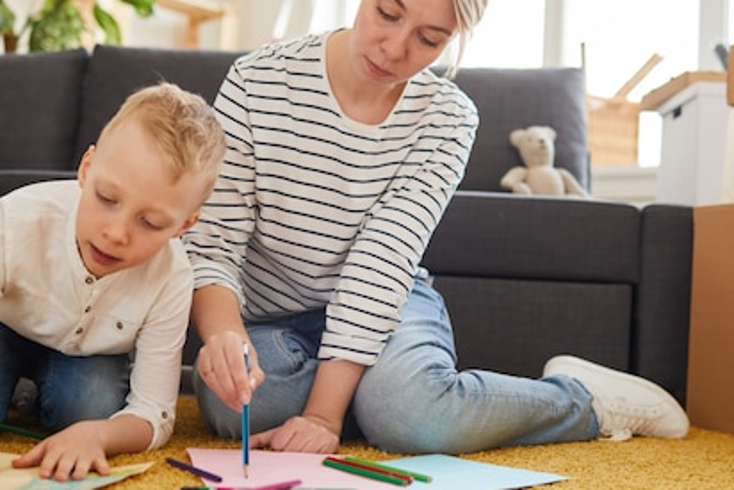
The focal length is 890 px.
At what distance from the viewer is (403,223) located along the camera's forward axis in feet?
3.75

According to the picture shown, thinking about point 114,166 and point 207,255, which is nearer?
point 114,166

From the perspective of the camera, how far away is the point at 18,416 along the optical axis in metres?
1.24

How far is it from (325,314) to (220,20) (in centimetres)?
331

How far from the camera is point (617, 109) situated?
312 cm

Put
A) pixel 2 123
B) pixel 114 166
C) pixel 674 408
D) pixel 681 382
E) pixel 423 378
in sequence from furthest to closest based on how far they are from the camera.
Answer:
pixel 2 123, pixel 681 382, pixel 674 408, pixel 423 378, pixel 114 166

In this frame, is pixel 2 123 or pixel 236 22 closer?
pixel 2 123

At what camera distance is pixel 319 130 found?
3.83ft

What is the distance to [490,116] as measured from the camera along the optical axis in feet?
6.94

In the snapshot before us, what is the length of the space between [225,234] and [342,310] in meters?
0.18

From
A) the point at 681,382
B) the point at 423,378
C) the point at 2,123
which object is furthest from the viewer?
the point at 2,123

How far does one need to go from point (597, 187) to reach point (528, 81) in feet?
3.82

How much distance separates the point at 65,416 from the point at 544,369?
2.60ft

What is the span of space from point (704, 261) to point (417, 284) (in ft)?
1.78

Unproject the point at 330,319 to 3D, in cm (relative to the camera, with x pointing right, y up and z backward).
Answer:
(-5, -9, -111)

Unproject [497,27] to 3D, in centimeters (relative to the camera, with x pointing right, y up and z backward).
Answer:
(56, 93, -379)

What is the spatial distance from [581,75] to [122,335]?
5.06 feet

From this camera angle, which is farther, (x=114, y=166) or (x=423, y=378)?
(x=423, y=378)

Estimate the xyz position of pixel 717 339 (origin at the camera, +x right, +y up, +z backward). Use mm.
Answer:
(581, -157, -1463)

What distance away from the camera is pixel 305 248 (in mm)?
1165

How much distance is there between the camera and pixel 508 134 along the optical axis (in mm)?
2098

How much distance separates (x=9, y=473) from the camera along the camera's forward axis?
794 mm

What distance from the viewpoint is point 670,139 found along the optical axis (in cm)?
215
